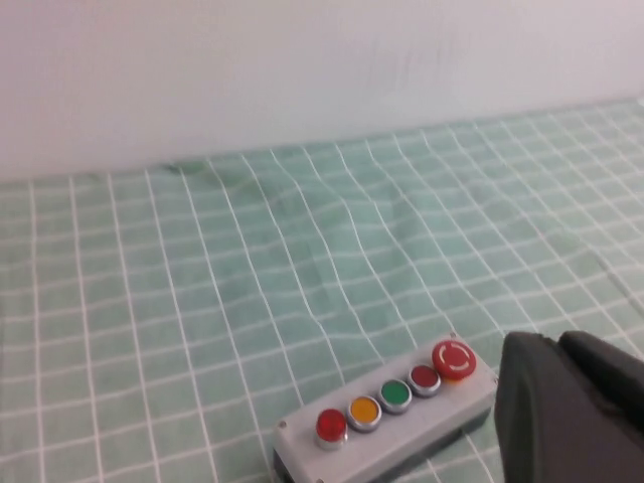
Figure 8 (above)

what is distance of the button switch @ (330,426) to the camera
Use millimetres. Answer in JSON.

{"answer_mm": 488}

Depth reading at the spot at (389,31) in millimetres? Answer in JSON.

{"answer_mm": 796}

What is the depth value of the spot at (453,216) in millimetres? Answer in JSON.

{"answer_mm": 798}

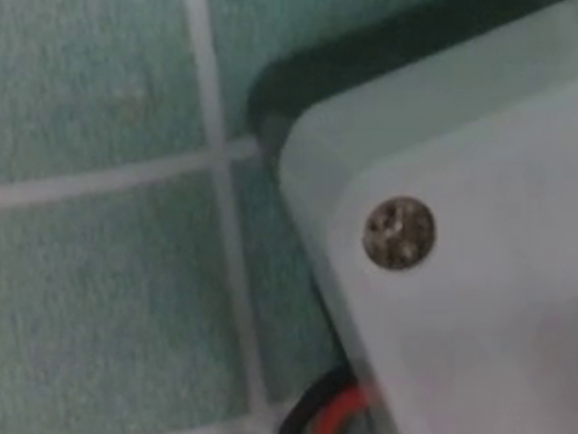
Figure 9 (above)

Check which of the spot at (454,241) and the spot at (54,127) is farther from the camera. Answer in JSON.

{"answer": "spot at (54,127)"}

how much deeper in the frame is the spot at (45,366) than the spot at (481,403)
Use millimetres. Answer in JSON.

{"answer_mm": 60}

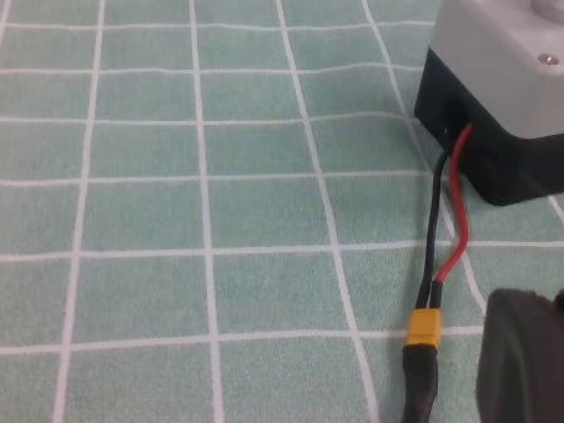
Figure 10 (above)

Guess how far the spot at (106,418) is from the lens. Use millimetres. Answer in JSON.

{"answer_mm": 229}

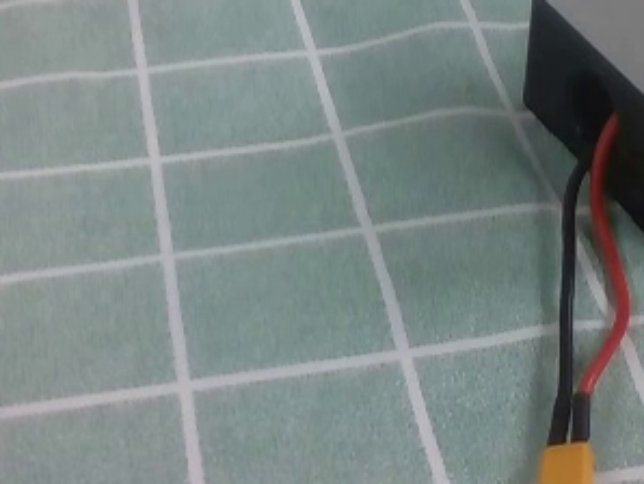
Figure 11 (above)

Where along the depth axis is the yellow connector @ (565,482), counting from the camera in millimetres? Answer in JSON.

{"answer_mm": 249}

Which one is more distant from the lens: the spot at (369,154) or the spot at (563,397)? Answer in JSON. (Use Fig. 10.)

{"answer": "spot at (369,154)"}

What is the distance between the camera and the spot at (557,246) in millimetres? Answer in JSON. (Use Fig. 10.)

{"answer_mm": 296}

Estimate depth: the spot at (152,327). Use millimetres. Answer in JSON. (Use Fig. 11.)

{"answer_mm": 291}

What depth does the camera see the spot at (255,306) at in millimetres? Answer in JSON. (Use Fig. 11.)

{"answer_mm": 295}

